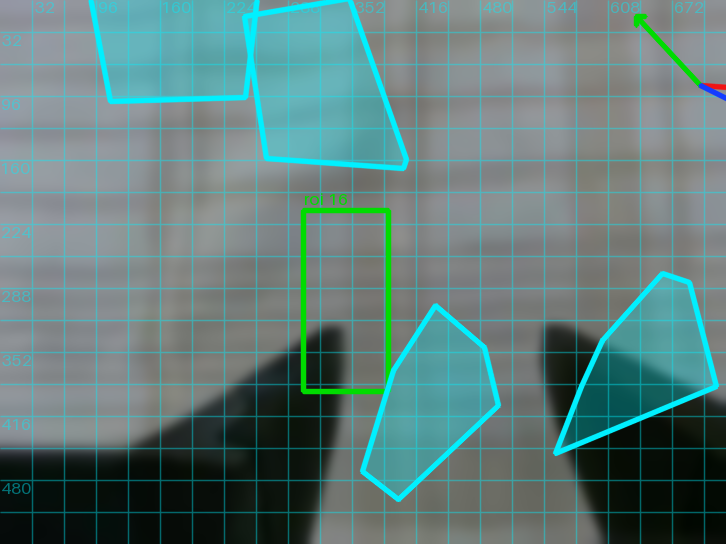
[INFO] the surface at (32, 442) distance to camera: 6.1 inches
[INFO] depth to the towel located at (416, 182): 5.5 inches
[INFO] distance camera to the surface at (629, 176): 5.2 inches
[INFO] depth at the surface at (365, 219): 5.6 inches
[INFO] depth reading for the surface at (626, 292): 5.1 inches
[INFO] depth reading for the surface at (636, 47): 5.2 inches
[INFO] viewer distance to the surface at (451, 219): 5.4 inches
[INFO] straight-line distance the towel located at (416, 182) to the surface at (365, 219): 0.7 inches
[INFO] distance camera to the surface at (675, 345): 5.0 inches
